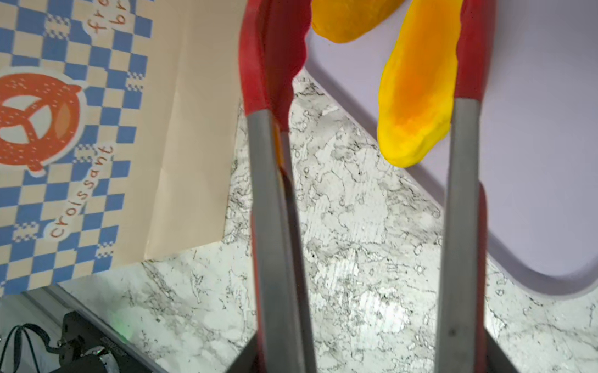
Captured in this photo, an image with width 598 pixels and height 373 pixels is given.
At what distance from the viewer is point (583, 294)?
0.193 metres

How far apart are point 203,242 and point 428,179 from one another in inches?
8.66

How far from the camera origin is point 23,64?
225 millimetres

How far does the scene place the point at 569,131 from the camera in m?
0.195

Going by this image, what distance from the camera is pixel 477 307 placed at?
7.3cm

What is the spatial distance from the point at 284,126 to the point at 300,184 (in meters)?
0.235

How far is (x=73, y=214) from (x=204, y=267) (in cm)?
15.3

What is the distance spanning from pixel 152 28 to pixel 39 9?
64mm

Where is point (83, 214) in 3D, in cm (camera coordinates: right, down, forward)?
(-13.9, 1.5, 28.5)

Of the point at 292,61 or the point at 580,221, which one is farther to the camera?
the point at 580,221

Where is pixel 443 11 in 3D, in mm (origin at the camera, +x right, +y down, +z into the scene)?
(86, -98, 198)

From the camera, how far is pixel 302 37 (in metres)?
0.111

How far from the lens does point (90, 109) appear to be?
260mm

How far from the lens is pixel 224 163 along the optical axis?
36.9cm

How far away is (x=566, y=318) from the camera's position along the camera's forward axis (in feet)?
0.696

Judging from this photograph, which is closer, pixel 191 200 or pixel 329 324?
pixel 329 324

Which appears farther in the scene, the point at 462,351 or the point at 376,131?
the point at 376,131
